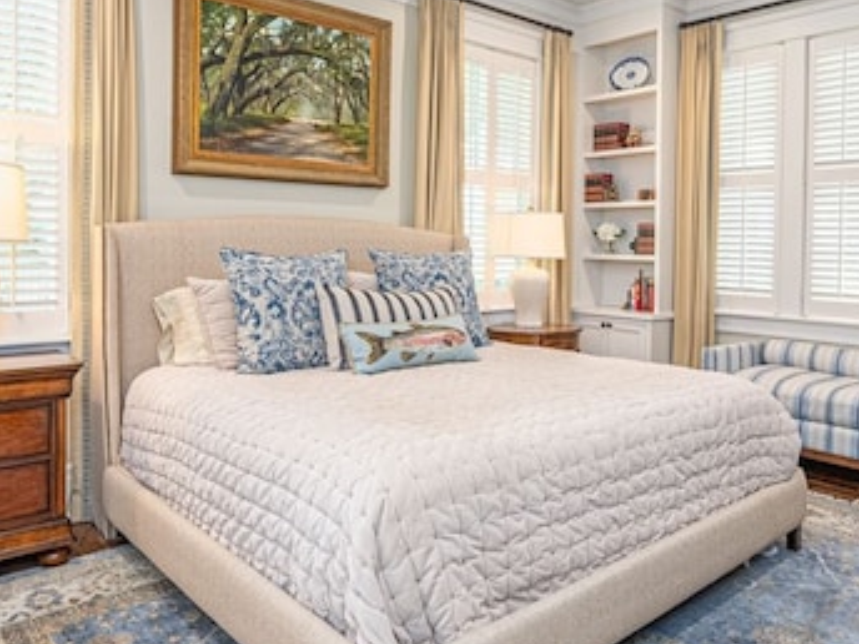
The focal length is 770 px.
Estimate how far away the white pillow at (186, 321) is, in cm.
326.0
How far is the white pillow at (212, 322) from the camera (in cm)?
323.4
